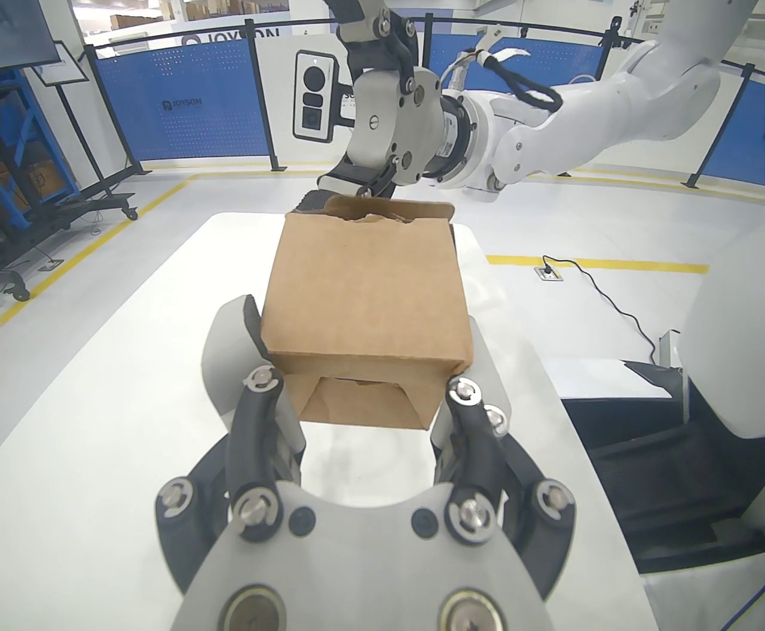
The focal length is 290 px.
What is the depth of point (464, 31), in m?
2.148
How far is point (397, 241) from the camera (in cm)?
13.1
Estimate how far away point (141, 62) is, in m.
2.254
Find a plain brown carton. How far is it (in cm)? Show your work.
Location: (365, 329)
Endpoints: (264, 305), (468, 318)
Apparent size = √((468 - 264)² + (318 - 305)²) = 204 px
Actual size ≈ 7.7 cm
Distance = focal length × actual size / apparent size = 290 × 7.7 / 204 = 10.9 cm
